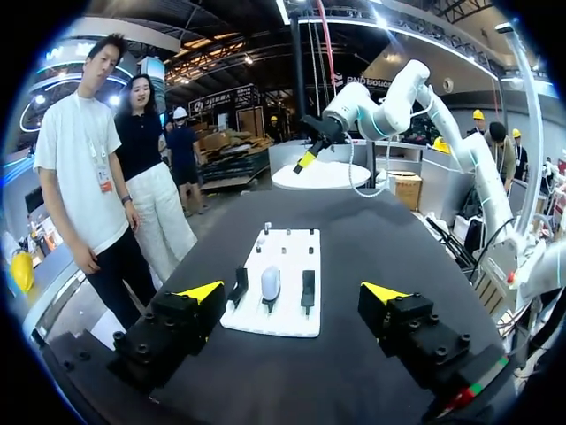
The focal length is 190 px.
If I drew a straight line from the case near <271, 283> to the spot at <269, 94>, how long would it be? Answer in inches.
245.1 inches

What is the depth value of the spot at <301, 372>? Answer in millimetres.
170 millimetres

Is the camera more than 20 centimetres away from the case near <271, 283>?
yes

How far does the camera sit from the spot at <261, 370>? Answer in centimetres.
17.3 centimetres

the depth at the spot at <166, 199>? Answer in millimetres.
808 millimetres

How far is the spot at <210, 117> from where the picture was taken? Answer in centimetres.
479.4 centimetres

